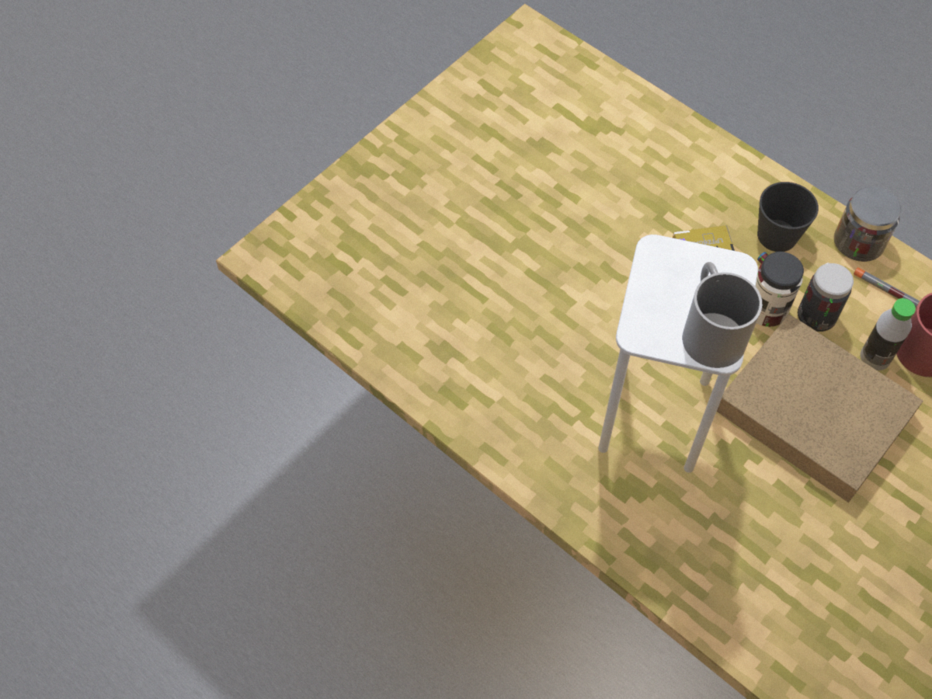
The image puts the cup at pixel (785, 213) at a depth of 6.5 ft.
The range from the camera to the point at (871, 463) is 5.7 ft.
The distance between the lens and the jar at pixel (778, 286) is 5.9 ft.
